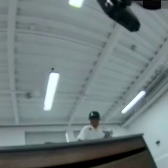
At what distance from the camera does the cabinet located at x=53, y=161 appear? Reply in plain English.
Relative to the camera, the cabinet located at x=53, y=161 sits at a depth of 0.23 m.
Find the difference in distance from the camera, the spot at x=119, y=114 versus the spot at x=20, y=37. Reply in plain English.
Seen from the camera, the spot at x=119, y=114 lies further off than the spot at x=20, y=37 by about 2.90 m.
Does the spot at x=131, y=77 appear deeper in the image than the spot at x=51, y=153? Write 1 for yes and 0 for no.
1
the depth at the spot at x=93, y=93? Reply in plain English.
The spot at x=93, y=93 lies at roughly 3.43 m from the camera.
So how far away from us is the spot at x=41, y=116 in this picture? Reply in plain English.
From the viewpoint of this photo, the spot at x=41, y=116 is 3.37 m away.
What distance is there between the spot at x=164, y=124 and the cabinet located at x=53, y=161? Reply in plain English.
The Euclidean distance from the spot at x=164, y=124 to the cabinet located at x=53, y=161 measures 4.91 m.
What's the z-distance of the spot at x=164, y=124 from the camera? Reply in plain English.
The z-distance from the camera to the spot at x=164, y=124 is 3.66 m.
